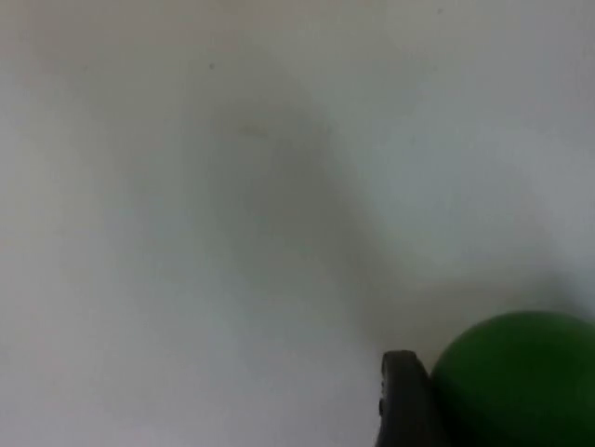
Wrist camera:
What is the distance between the camera and pixel (25, 349)?
Answer: Looks like 0.129 m.
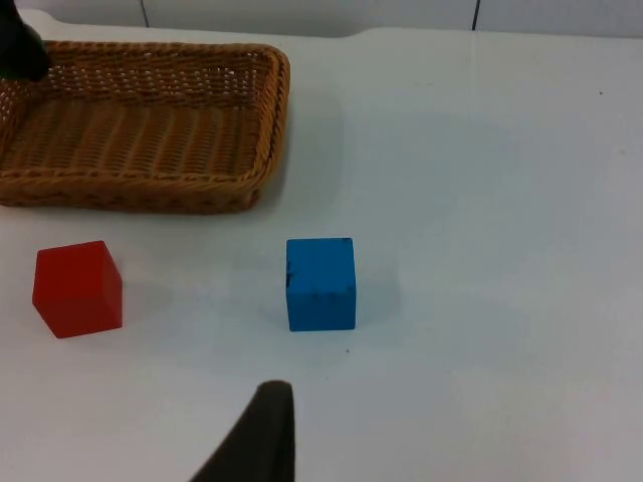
What is the distance between the camera and pixel (329, 157)?
Answer: Looks like 0.586 m.
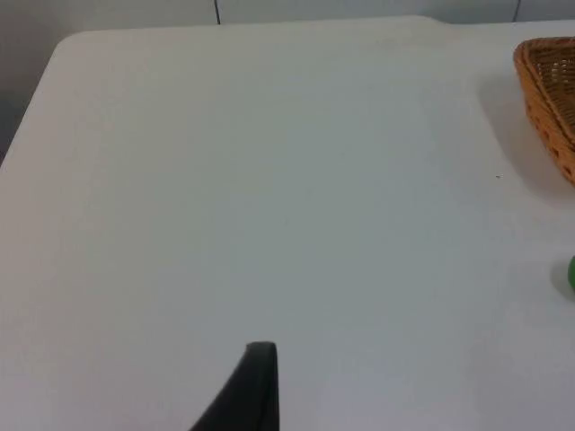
What is the distance between the camera and pixel (99, 84)?
Answer: Looks like 0.675 m.
